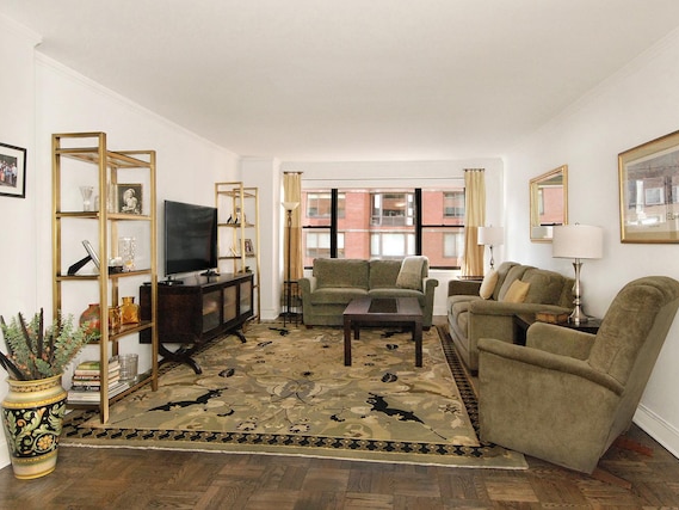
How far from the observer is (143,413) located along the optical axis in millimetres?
3182

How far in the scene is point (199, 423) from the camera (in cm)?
302

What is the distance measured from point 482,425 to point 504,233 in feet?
14.8

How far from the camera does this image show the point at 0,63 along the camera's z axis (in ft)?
8.20

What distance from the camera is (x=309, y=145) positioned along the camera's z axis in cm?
585

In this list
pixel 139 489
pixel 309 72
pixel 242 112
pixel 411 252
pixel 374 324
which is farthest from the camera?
pixel 411 252

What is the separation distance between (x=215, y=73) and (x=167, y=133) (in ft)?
5.41

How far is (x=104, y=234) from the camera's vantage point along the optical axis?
114 inches

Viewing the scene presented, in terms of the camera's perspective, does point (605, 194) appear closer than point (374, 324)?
Yes

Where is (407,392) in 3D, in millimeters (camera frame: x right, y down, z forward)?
(560, 1130, 3607)

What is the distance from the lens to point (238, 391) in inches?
144

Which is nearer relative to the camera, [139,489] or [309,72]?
[139,489]

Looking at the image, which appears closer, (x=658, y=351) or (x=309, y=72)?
(x=658, y=351)

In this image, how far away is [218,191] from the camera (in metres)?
5.91

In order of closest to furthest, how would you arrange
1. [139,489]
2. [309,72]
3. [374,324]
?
[139,489]
[309,72]
[374,324]

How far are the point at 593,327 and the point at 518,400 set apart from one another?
1.00m

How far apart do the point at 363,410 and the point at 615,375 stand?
168 cm

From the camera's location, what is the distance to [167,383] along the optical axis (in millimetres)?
3834

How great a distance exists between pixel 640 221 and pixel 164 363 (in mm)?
4296

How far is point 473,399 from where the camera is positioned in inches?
136

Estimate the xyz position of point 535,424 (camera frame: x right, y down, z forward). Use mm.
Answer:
(1086, 941, 2429)

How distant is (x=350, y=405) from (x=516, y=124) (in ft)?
11.5

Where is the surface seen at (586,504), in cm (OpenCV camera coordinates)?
(118, 119, 209)
